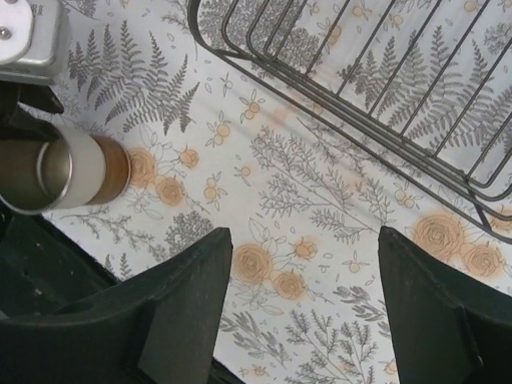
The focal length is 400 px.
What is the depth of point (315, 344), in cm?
37.3
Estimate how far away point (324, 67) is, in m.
0.338
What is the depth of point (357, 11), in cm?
32.6
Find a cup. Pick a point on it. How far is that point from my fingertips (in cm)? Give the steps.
Where the fingertips would meet: pixel (304, 235), depth ≈ 14.9 cm
Cup: pixel (57, 170), depth ≈ 34.7 cm
Ahead = object depth - fingertip depth = 34.7 - 14.9 = 19.8 cm
Right of the fingertips ≈ -22.2 cm
Down from the fingertips ≈ -3.1 cm
Total distance = sqrt(ahead^2 + right^2 + down^2) = sqrt(19.8^2 + (-22.2)^2 + (-3.1)^2) = 29.9 cm
